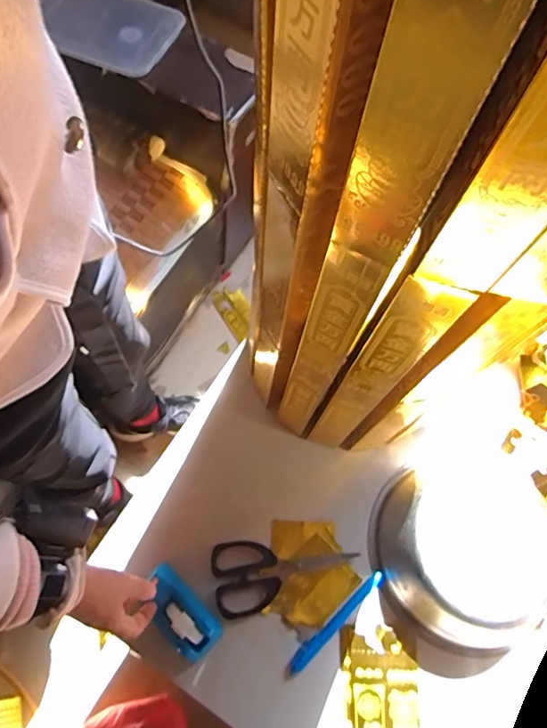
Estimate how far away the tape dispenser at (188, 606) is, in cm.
61.5
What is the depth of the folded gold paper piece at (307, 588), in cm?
66.1
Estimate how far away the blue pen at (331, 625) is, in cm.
64.5
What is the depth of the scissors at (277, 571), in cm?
65.4
